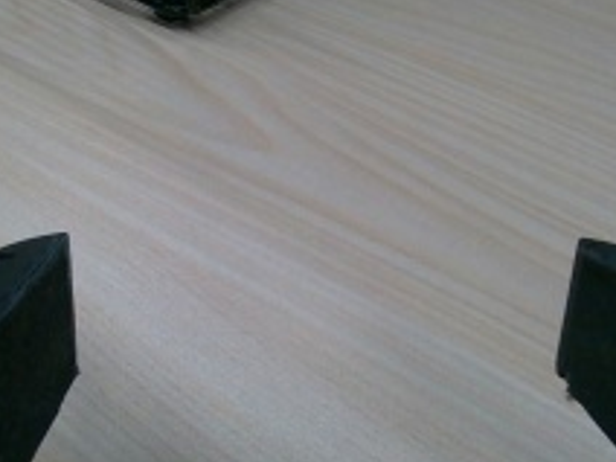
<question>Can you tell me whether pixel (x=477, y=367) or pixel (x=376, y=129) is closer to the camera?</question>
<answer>pixel (x=477, y=367)</answer>
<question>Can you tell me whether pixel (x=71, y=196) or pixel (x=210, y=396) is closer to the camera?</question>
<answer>pixel (x=210, y=396)</answer>
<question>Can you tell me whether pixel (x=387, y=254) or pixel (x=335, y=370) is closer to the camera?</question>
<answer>pixel (x=335, y=370)</answer>
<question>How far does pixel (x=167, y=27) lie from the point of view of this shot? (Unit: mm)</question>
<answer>roughly 226 mm</answer>
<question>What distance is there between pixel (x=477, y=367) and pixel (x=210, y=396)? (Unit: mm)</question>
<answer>roughly 62 mm</answer>
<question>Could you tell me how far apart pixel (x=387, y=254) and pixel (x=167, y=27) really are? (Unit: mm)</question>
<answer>roughly 122 mm</answer>
